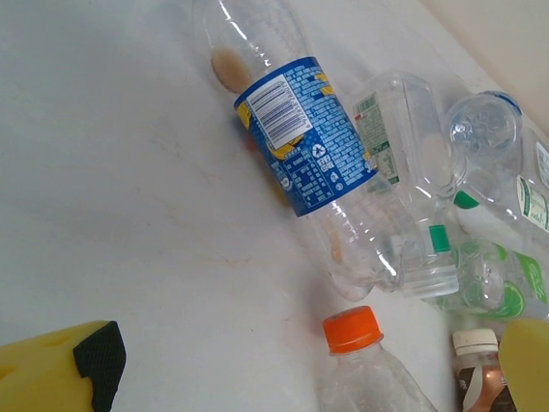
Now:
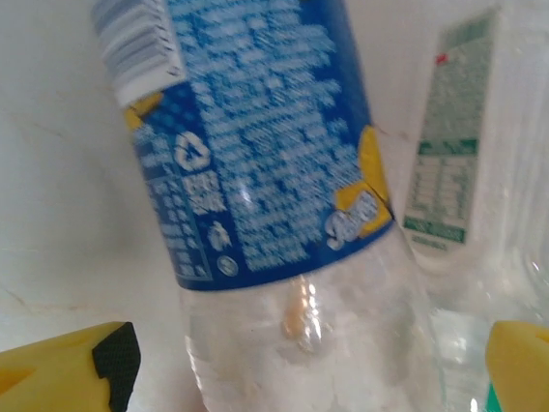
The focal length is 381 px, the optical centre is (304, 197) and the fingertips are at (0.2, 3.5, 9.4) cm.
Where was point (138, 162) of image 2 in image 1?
[288, 166]
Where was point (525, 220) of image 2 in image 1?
[416, 165]
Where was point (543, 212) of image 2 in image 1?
[421, 161]
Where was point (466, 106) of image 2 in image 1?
[378, 131]
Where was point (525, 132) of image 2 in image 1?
[403, 134]
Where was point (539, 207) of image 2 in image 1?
[419, 158]
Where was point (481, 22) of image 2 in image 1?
[371, 99]
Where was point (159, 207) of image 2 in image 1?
[302, 179]
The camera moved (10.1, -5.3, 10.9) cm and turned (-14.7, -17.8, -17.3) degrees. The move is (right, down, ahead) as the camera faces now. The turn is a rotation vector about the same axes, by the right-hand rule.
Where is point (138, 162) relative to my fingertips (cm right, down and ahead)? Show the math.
Same point in image 1: (288, 166)
Lens distortion: small
Without the rotation = (288, 166) rotated by (14.7, 17.8, 17.3) degrees = (437, 76)
Parallax in x = 437 - 138 = 299 px
Pixels from centre = 437 - 304 = 133 px
Depth = (focal length * move right - pixels from centre * move ahead) / parallax = (381 * 10.1 - 133 * 10.9) / 299 = (3848.1 - 1449.7) / 299 = 2398.4 / 299 = 8.0 cm
Right of the camera = (x - centre x) * depth / focal length = (138 - 304) * 8.0 / 381 = -3.5 cm
Down from the camera = (y - centre y) * depth / focal length = (162 - 197) * 8.0 / 381 = -0.7 cm
Offset = (right, down, depth) - fingertips = (-3.5, -0.7, 8.0) - (0.2, 3.5, 9.4) = (-3.7, -4.2, -1.4) cm
Between the fingers? no
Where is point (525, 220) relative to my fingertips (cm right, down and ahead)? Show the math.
Same point in image 1: (416, 165)
Lens distortion: small
Without the rotation = (416, 165) rotated by (14.7, 17.8, 17.3) degrees = (594, 113)
Parallax in y = 113 - 220 = -107 px
Pixels from centre = 113 - 197 = -84 px
Depth = (focal length * move down - pixels from centre * move ahead) / parallax = (381 * (-5.3) - (-84) * 10.9) / (-107) = (-2019.3 - (-915.6)) / (-107) = -1103.7 / (-107) = 10.3 cm
Right of the camera = (x - centre x) * depth / focal length = (525 - 304) * 10.3 / 381 = 6.0 cm
Down from the camera = (y - centre y) * depth / focal length = (220 - 197) * 10.3 / 381 = 0.6 cm
Offset = (right, down, depth) - fingertips = (6.0, 0.6, 10.3) - (0.2, 3.5, 9.4) = (5.8, -2.9, 0.9) cm
Between the fingers? no
